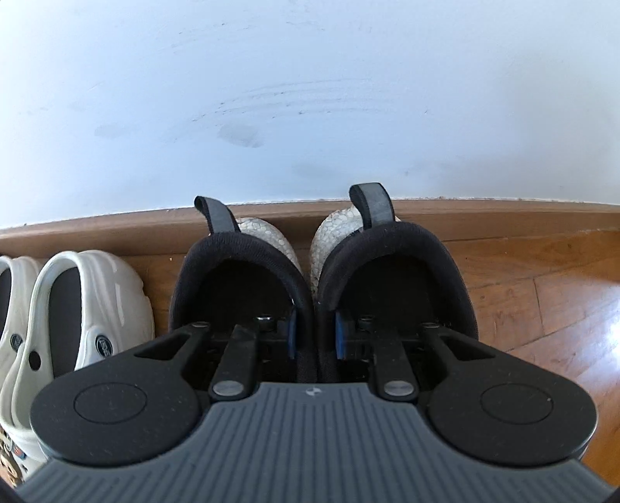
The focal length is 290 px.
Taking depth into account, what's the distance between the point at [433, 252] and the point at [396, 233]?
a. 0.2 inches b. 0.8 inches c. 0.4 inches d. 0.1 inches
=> b.
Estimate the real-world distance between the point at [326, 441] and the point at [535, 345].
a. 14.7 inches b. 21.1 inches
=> a.
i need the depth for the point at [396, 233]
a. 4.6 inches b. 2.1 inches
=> a.
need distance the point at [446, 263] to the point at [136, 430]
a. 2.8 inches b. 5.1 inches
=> b.
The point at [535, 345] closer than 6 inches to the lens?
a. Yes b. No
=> b.
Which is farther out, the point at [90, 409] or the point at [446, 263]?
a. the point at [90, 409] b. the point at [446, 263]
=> b.
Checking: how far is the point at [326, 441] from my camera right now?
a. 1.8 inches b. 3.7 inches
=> a.
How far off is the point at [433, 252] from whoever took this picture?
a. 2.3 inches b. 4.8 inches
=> b.
